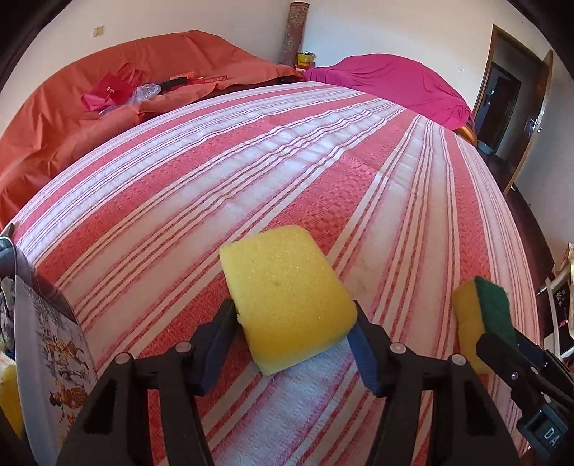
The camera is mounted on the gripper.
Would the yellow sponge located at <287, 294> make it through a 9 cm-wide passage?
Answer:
yes
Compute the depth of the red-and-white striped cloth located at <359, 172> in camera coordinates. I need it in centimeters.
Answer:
24.7
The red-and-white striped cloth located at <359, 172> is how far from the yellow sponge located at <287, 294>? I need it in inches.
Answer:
8.0
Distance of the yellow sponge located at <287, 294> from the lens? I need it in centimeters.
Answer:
9.8
